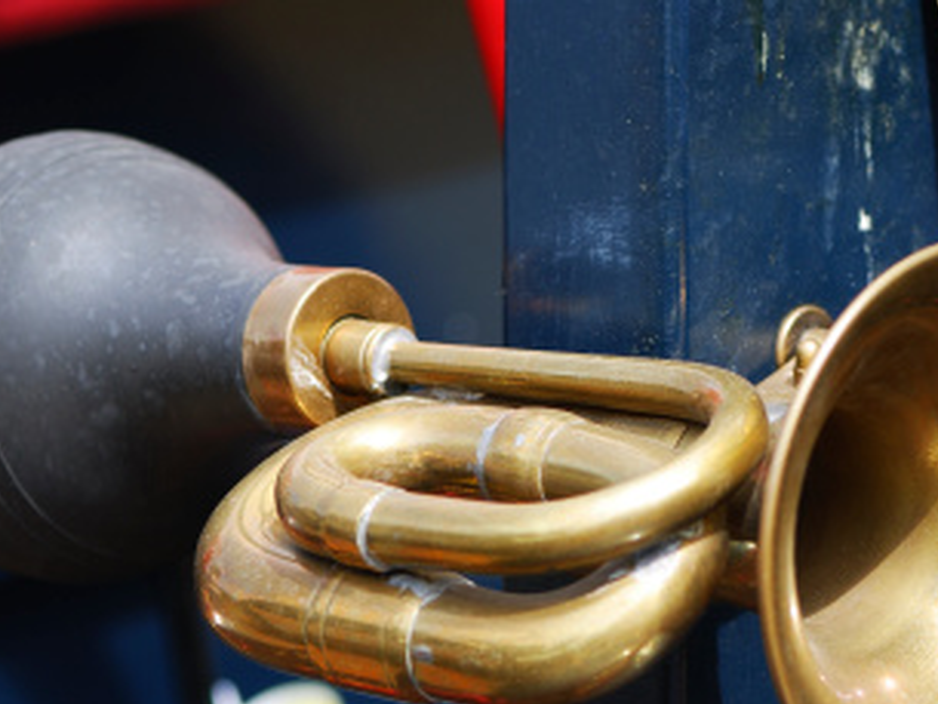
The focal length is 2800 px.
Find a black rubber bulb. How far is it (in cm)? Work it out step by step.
Pixel: (66, 355)
Edge pixels: (26, 573), (106, 136)
Span in pixels = √((106 - 26)² + (573 - 136)²) = 444 px
True span ≈ 8.2 cm
Depth = focal length × true span / span in pixels = 2800 × 8.2 / 444 = 51.7 cm
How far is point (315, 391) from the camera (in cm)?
49.1
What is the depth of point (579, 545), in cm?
40.6
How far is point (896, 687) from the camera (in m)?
0.46
